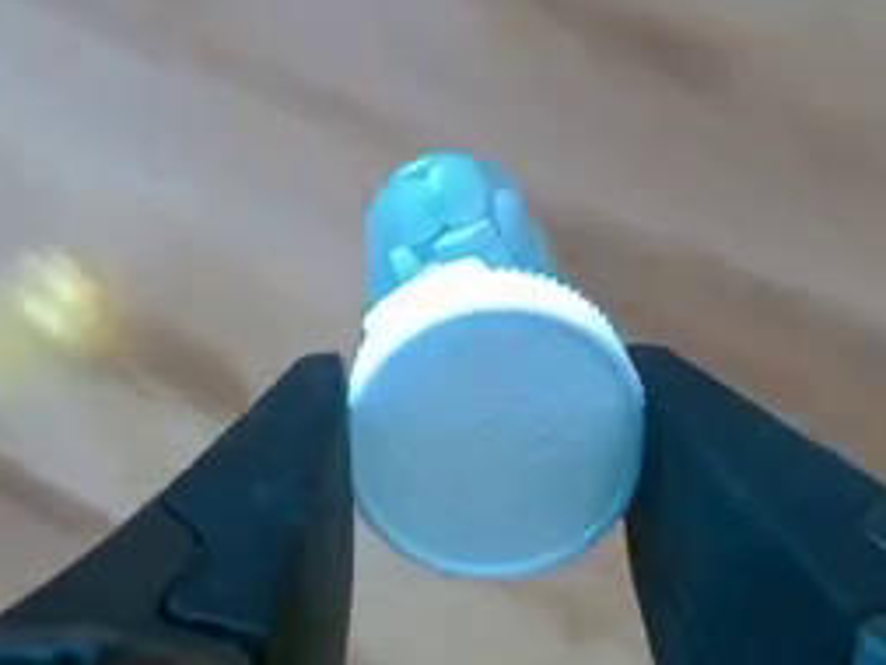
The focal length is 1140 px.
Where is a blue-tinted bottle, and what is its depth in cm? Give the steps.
Position in the image: (492, 397)
Endpoints: (351, 364), (632, 364)
Span in the image = 632 - 351 = 281 px
Actual span ~ 2.3 cm
Depth = focal length * actual span / span in the image = 1140 * 2.3 / 281 = 9.3 cm
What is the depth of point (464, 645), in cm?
28.0
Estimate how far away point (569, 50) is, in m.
0.247
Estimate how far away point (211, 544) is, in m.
0.068
